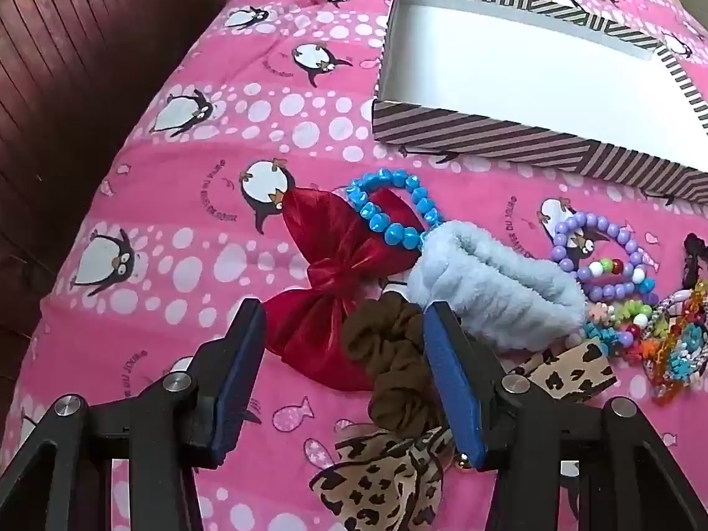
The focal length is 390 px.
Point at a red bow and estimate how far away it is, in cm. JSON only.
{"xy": [346, 254], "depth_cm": 19.1}
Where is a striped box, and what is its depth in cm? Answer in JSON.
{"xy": [409, 125], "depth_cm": 23.2}
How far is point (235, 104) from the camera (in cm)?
27.6
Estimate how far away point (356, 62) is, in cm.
30.6
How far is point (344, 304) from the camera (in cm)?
17.8
